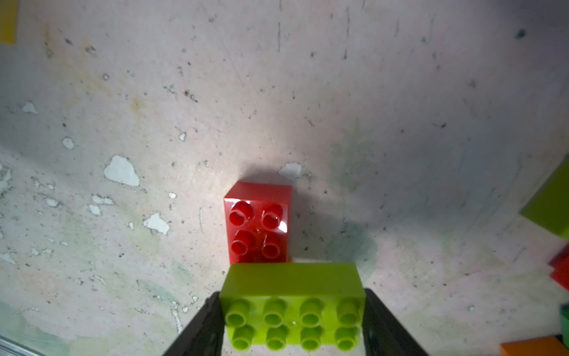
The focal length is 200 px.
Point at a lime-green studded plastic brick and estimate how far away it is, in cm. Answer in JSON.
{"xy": [285, 303], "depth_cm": 8.0}
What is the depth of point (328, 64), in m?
0.091
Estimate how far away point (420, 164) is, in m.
0.103
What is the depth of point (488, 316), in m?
0.133
